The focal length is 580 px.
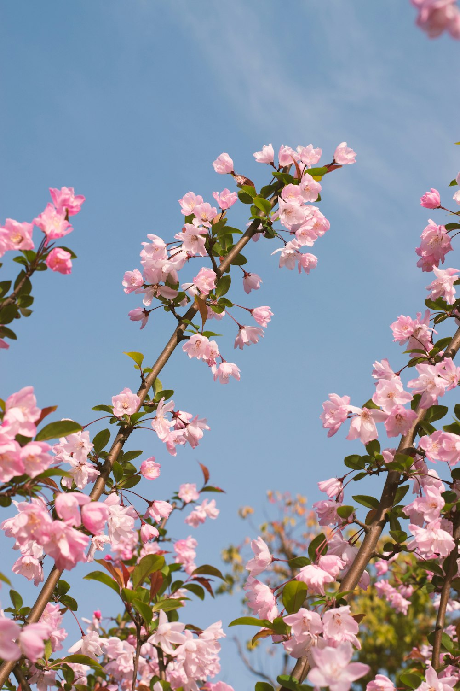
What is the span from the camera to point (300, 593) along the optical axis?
5.54 feet

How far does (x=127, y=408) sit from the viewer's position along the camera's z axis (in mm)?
2342

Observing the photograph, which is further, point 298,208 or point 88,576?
point 298,208

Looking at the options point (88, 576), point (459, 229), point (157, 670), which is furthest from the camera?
point (157, 670)

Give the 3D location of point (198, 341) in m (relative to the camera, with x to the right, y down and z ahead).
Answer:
(-0.14, -0.02, 2.59)

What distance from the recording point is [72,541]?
56.4 inches

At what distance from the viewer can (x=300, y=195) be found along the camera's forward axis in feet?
8.89

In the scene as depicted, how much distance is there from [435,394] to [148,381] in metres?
1.13

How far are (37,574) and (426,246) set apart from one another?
2.25 meters

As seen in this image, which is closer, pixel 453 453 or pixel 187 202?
pixel 453 453

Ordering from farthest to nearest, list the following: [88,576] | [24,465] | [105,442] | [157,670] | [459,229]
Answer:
[157,670], [459,229], [105,442], [88,576], [24,465]

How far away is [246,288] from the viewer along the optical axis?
2988 mm

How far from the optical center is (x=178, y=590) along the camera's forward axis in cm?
326

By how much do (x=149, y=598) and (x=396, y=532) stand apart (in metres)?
0.91

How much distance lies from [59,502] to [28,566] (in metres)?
0.95

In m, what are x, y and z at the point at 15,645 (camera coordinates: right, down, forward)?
(-0.42, 0.59, 1.13)

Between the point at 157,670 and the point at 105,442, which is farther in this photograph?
the point at 157,670

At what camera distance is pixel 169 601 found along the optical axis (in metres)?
2.06

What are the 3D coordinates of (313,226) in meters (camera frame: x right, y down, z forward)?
(0.40, -0.58, 2.80)

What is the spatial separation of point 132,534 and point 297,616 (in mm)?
864

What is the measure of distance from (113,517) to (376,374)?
114cm

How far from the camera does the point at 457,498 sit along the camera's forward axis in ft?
7.01

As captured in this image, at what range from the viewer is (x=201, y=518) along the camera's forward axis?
6066 millimetres
